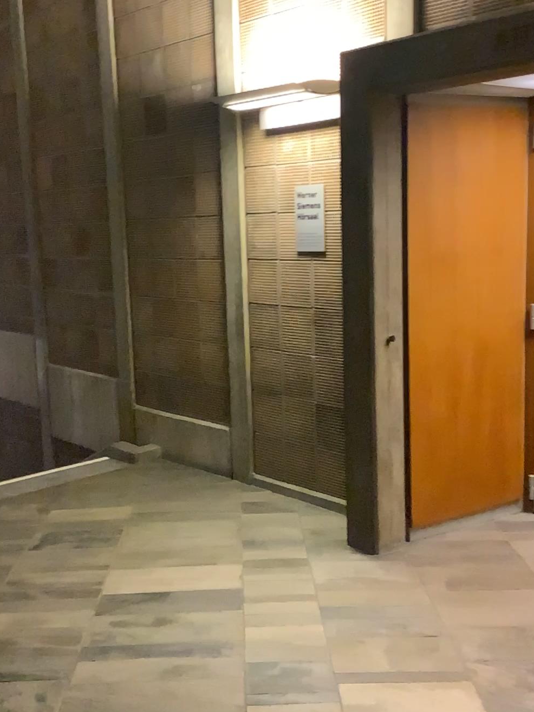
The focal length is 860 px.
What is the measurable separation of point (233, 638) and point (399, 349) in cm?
153

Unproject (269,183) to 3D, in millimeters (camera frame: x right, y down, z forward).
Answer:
(16, -937, 4678)

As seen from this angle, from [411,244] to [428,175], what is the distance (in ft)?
1.09

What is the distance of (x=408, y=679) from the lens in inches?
115

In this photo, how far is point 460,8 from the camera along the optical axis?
11.9 feet

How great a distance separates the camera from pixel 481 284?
4274 mm

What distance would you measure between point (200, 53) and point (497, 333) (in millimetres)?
2313

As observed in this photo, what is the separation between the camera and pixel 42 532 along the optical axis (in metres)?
4.37

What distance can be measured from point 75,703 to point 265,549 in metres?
1.45

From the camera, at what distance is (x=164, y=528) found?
4.39m

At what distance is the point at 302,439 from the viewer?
4.71 meters

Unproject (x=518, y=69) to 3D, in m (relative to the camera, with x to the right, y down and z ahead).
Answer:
(0.92, -1.06, 3.21)

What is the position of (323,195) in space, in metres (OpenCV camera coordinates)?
(0.28, -0.81, 4.38)

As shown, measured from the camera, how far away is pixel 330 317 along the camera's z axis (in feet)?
14.6

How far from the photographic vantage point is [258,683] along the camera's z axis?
2891 millimetres

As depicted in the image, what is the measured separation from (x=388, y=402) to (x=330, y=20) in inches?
73.2

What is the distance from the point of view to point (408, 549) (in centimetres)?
406
